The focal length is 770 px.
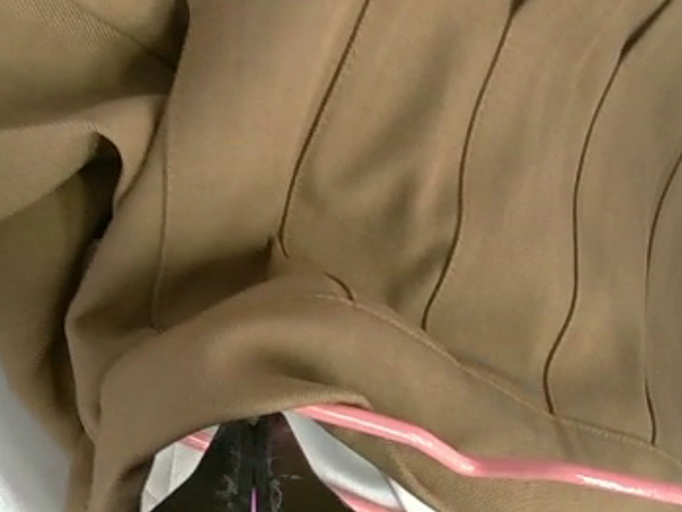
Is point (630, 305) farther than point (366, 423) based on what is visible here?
Yes

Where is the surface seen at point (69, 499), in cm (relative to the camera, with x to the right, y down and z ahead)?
(-6.8, 6.1, 18.0)

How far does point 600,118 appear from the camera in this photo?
0.217 m

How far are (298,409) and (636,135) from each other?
0.461 feet

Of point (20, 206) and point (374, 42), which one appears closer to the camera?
point (20, 206)

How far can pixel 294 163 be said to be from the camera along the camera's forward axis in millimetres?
173

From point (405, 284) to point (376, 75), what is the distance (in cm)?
5.2

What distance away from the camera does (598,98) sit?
0.704 ft

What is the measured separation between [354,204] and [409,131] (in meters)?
0.021

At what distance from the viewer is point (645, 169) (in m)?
0.237

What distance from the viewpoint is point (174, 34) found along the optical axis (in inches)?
6.32

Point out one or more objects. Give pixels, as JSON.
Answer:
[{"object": "hanger", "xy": [569, 473]}]

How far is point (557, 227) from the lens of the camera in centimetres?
21.9

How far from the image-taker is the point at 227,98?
15.7 centimetres

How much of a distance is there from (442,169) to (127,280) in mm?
82

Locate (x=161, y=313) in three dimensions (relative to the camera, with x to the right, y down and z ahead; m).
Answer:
(-0.039, 0.012, 0.162)

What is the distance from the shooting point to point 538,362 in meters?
0.226

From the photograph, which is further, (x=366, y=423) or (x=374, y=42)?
(x=374, y=42)
